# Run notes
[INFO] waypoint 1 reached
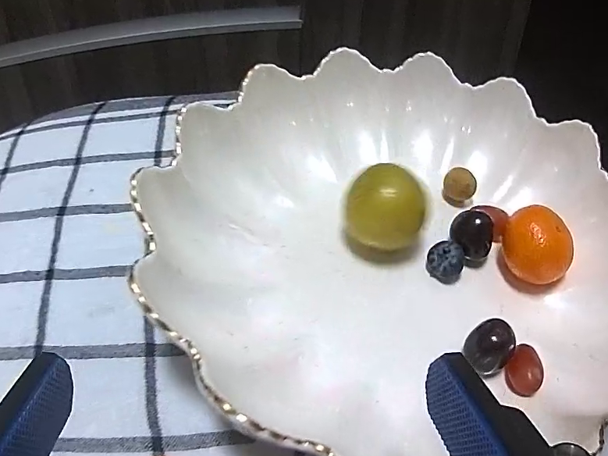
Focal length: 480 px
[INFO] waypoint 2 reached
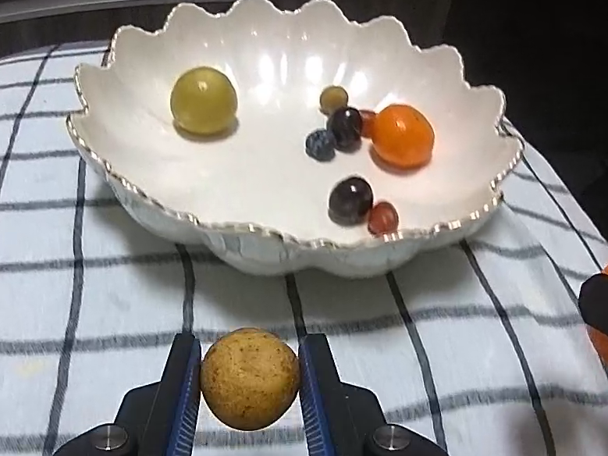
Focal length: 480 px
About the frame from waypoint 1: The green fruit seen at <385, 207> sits two hundred forty-one millimetres from the camera.
